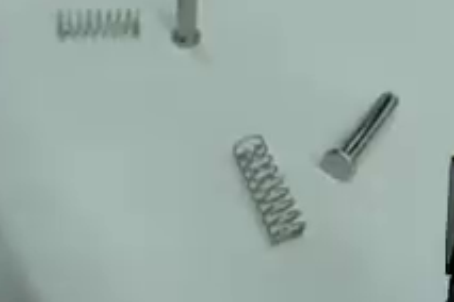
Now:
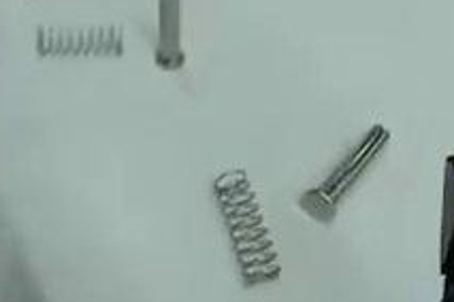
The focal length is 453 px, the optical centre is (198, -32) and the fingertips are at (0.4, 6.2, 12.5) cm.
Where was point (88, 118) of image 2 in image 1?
[110, 94]
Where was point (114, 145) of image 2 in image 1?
[136, 119]
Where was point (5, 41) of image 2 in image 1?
[22, 27]
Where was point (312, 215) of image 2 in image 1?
[331, 174]
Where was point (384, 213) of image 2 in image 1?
[393, 184]
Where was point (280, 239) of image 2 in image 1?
[301, 197]
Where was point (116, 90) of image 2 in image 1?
[133, 70]
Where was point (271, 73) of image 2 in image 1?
[282, 49]
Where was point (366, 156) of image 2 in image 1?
[377, 121]
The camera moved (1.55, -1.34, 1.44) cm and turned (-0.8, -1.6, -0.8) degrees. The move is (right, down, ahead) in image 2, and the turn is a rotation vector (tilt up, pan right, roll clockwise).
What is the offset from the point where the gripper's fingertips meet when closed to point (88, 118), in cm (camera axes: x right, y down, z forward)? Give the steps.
Same point in image 1: (110, 94)
Lens distortion: too large to triangulate
Depth by eye ≈ 21.9 cm
Right of the camera ≈ -5.7 cm
Down from the camera ≈ 7.7 cm
From the fingertips = (right, down, depth) - fingertips = (-5.7, 7.7, 21.9) - (0.4, 6.2, 12.5) = (-6.1, 1.5, 9.4) cm
Would the fingertips close on that exact spot? no
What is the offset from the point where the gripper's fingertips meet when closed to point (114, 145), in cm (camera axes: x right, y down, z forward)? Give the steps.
Same point in image 1: (136, 119)
Lens distortion: too large to triangulate
Depth by eye ≈ 20.5 cm
Right of the camera ≈ -4.1 cm
Down from the camera ≈ 8.6 cm
From the fingertips = (right, down, depth) - fingertips = (-4.1, 8.6, 20.5) - (0.4, 6.2, 12.5) = (-4.5, 2.4, 8.0) cm
Would the fingertips close on that exact spot? no
